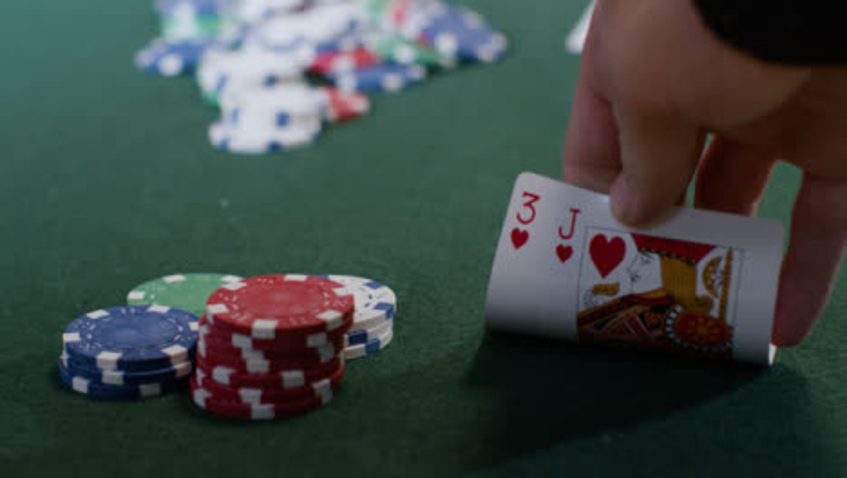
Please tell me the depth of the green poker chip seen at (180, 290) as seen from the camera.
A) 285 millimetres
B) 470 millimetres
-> B
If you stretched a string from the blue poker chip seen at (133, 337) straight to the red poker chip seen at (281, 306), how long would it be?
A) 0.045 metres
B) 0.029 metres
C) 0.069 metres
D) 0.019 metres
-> A
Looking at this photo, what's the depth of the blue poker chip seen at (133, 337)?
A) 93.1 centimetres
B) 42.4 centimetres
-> B
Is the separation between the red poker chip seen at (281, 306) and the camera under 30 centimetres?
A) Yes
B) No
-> B
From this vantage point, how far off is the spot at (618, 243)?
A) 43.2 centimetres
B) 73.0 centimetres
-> A
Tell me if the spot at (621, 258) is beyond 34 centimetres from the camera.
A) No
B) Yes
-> B
